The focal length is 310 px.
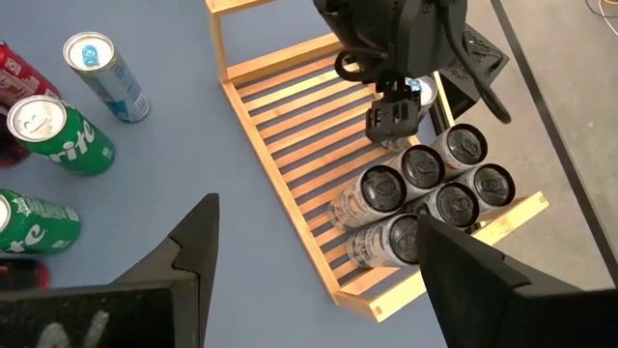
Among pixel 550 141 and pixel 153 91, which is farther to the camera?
pixel 550 141

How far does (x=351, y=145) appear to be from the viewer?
52.2 centimetres

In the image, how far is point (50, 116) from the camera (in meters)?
0.334

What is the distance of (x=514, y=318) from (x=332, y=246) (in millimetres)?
420

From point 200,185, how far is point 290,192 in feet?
0.437

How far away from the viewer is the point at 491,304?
6.4cm

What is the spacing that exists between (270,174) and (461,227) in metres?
0.265

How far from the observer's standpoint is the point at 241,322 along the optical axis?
418 mm

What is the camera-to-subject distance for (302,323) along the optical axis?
43.1cm

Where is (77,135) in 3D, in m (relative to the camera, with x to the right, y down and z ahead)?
(-0.270, -0.045, 0.353)

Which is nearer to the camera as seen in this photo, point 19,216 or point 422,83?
point 19,216

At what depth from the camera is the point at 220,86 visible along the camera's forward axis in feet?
1.688

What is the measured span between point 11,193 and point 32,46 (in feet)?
0.981

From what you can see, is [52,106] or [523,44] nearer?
[52,106]

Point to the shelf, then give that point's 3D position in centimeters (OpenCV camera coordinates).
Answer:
[289, 135], at (-4.0, -6.4, 50.9)

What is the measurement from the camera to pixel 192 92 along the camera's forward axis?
503 millimetres

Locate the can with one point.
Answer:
(426, 92)

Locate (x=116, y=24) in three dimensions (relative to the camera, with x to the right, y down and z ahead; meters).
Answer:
(-0.329, -0.250, 0.514)

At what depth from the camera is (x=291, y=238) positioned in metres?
0.462
